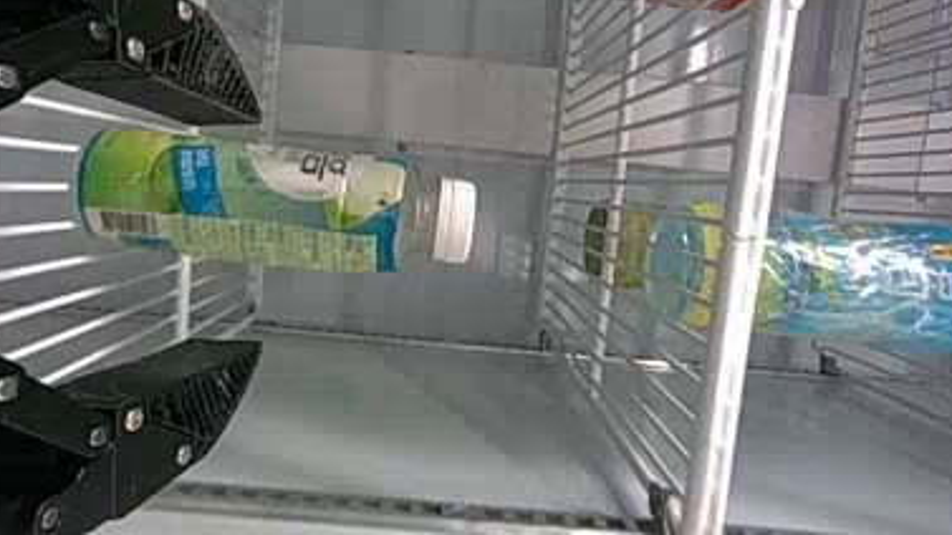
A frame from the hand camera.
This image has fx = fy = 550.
1. Sweeping sideways from the photo's centre, which direction gets you to the edge without ever passing the bottle near (231, 200), right or left?
right
2. Would cropping away the right half of this picture keep the bottle near (231, 200) in view?
yes
